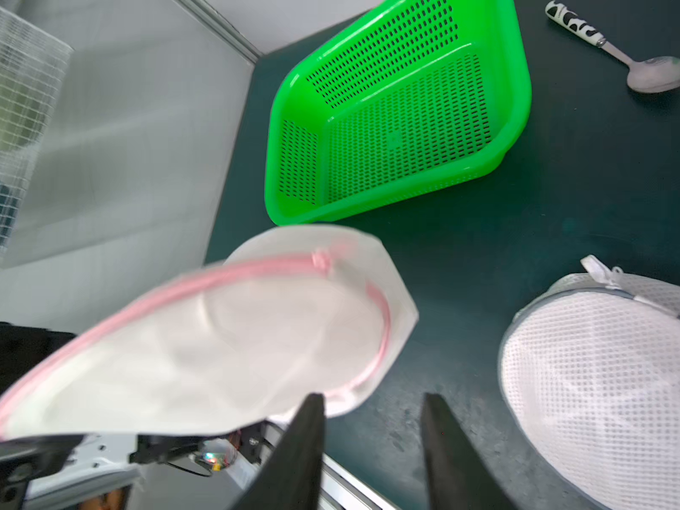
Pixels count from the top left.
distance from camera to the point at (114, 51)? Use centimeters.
61.3
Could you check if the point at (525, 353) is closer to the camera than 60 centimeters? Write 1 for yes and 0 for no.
1
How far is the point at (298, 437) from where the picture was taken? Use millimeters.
75
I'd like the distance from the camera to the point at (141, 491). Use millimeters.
714
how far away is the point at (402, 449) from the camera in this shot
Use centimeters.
35.3
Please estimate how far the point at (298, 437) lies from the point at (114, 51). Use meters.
0.812
